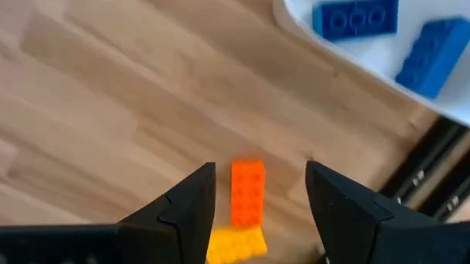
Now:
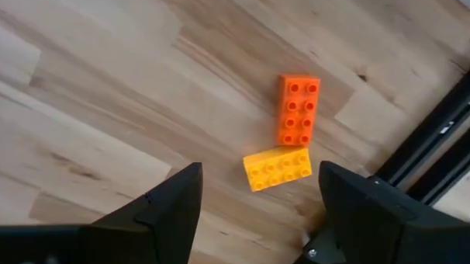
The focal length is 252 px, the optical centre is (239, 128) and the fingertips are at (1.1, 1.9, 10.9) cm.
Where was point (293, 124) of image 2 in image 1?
[243, 208]
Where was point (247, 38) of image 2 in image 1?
[198, 132]
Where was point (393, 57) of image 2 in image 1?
[337, 141]
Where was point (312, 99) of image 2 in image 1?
[258, 186]
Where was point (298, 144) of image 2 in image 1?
[249, 225]
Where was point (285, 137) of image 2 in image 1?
[237, 219]
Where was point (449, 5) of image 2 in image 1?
[383, 97]
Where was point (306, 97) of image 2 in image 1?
[252, 185]
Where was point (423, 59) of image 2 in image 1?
[366, 141]
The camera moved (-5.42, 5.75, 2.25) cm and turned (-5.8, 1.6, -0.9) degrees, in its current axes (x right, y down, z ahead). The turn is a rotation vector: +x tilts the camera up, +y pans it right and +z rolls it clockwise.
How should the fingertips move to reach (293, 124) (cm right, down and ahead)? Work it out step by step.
Match in image 1: (243, 208)
Lens distortion: small
With the camera's turn undone = (243, 208) rotated by (5.8, -1.6, 0.9) degrees = (235, 181)
Parallax in x = 235 - 293 = -58 px
Pixels from centre = 235 - 239 = -4 px
Depth = (focal length * move right - pixels from centre * move ahead) / parallax = (252 * (-5.42) - (-4) * 2.25) / (-58) = (-1365.84 - (-9)) / (-58) = -1356.84 / (-58) = 23.4 cm
Right of the camera = (x - centre x) * depth / focal length = (293 - 239) * 23.4 / 252 = 5.0 cm
Down from the camera = (y - centre y) * depth / focal length = (124 - 128) * 23.4 / 252 = -0.4 cm
From the fingertips = (right, down, depth) - fingertips = (5.0, -0.4, 23.4) - (1.1, 1.9, 10.9) = (3.9, -2.3, 12.5) cm
Between the fingers? no
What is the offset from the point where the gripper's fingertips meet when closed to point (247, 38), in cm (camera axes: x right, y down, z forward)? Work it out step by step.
Match in image 1: (198, 132)
Lens distortion: small
With the camera's turn undone = (198, 132) rotated by (5.8, -1.6, 0.9) degrees = (191, 106)
Parallax in y = 106 - 38 = 68 px
Pixels from centre = 106 - 128 = -22 px
Depth = (focal length * move down - pixels from centre * move ahead) / parallax = (252 * 5.75 - (-22) * 2.25) / 68 = (1449 - (-49.5)) / 68 = 1498.5 / 68 = 22.0 cm
Right of the camera = (x - centre x) * depth / focal length = (247 - 239) * 22.0 / 252 = 0.7 cm
Down from the camera = (y - centre y) * depth / focal length = (38 - 128) * 22.0 / 252 = -7.9 cm
From the fingertips = (right, down, depth) - fingertips = (0.7, -7.9, 22.0) - (1.1, 1.9, 10.9) = (-0.4, -9.8, 11.1) cm
Between the fingers? no
